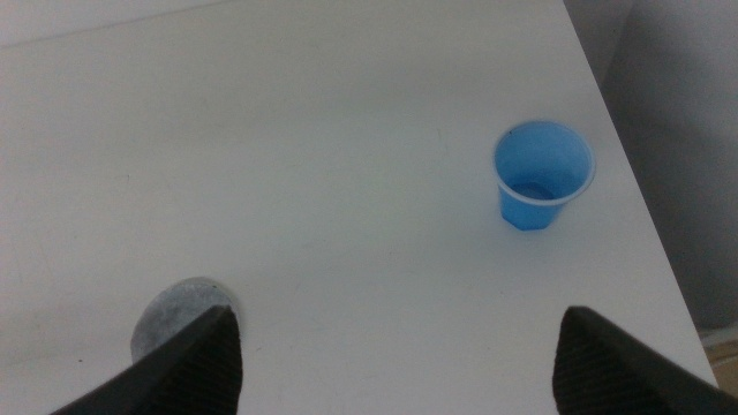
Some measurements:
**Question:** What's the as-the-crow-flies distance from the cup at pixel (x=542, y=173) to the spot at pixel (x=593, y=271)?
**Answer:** 86 mm

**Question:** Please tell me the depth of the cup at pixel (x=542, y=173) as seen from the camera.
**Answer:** 426 mm

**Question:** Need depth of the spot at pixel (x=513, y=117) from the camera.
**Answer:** 481 mm

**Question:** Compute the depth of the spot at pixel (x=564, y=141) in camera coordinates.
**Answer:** 382 mm

